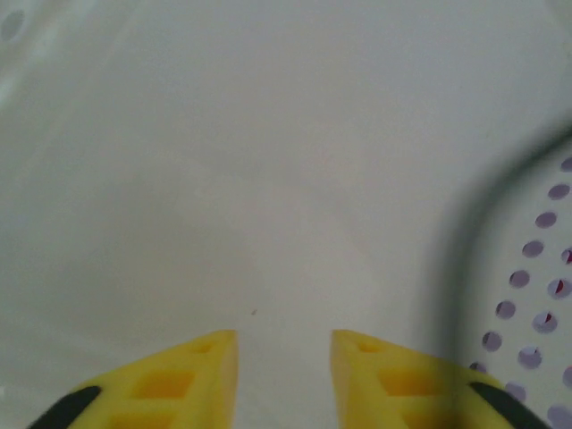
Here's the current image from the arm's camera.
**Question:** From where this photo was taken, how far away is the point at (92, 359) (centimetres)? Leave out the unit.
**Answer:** 11.1

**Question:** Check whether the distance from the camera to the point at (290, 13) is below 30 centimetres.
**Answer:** Yes

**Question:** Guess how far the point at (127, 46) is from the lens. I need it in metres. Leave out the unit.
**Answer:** 0.108

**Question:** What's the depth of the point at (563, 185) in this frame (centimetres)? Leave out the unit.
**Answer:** 15.5

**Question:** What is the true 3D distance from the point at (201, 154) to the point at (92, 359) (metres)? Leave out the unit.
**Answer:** 0.075

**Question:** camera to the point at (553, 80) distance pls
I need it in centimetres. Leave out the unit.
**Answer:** 17.6

